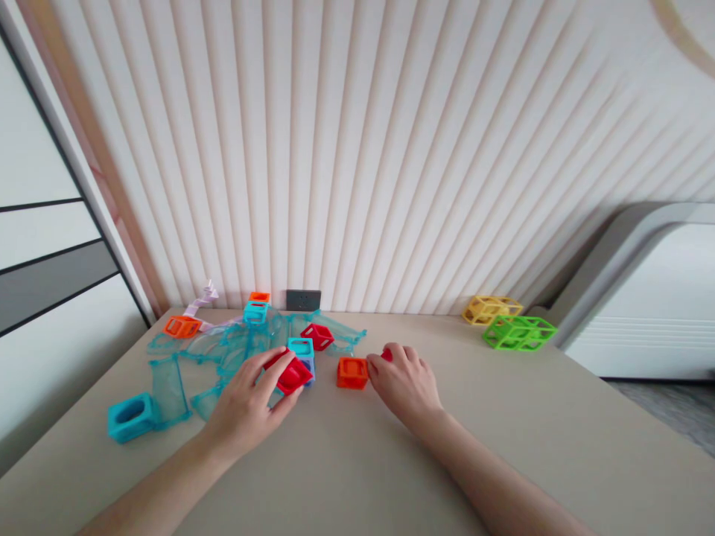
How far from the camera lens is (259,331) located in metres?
0.480

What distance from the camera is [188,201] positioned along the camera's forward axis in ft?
1.264

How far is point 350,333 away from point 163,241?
50.1cm

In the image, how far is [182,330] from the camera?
42.9cm

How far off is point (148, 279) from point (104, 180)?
0.305m

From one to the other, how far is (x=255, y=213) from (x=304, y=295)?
0.956ft

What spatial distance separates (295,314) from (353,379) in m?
0.232

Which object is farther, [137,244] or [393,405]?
[137,244]

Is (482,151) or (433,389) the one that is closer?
(433,389)

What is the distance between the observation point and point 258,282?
0.541 meters

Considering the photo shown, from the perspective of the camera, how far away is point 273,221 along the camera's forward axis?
1.465 feet

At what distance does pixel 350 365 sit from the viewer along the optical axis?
1.405 ft

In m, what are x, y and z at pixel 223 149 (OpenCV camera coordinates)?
(-0.222, -0.266, 0.343)

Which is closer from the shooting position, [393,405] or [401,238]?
[393,405]

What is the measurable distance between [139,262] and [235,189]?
34.0cm

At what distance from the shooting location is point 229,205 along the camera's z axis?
406mm

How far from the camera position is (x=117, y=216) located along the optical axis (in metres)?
0.378

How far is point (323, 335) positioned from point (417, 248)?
321 millimetres

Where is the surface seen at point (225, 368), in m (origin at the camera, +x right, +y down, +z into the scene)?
(-0.232, 0.239, 0.382)

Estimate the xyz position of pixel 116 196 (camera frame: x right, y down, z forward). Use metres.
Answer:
(-0.461, -0.184, 0.354)

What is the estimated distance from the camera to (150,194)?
0.364 metres
